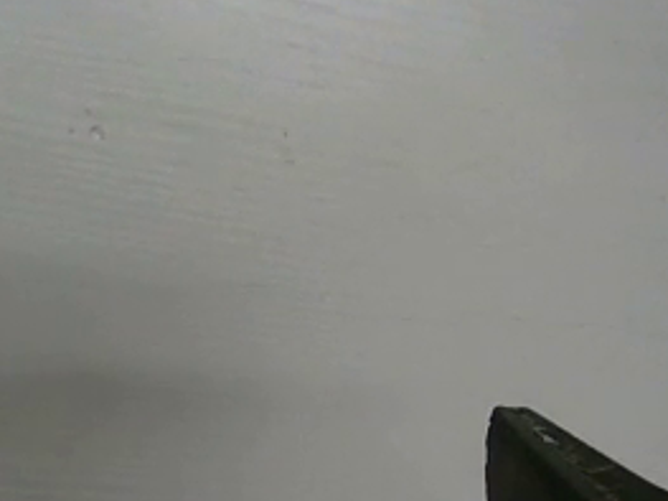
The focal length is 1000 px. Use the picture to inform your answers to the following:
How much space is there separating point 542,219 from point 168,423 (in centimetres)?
13.0

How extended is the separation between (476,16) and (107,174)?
0.112m

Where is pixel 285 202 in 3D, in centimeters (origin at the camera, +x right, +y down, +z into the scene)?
(-1.4, -1.4, 29.0)

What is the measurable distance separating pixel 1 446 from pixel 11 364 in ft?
0.087

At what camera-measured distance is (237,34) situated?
274 mm

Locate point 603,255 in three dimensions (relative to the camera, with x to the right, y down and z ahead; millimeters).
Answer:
(84, 2, 321)

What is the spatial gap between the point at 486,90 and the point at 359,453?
0.391 ft

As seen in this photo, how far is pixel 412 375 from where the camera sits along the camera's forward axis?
1.039 feet

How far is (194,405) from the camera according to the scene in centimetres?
30.1

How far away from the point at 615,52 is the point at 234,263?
127 mm

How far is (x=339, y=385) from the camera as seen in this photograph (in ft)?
1.021

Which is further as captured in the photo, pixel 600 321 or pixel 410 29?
pixel 600 321

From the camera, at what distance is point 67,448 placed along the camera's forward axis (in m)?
0.294

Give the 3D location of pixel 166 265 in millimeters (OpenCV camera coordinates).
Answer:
(-49, 5, 286)

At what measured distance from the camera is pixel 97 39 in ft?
0.868

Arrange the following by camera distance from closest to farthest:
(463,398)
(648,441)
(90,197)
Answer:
(90,197), (463,398), (648,441)

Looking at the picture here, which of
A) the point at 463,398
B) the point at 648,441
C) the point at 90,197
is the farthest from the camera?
the point at 648,441

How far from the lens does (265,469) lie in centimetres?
31.3

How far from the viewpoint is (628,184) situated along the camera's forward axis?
1.038 feet

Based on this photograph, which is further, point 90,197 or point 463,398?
point 463,398

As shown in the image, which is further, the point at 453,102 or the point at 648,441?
the point at 648,441

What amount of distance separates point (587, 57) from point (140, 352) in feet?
0.513

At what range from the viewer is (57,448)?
29.3 cm
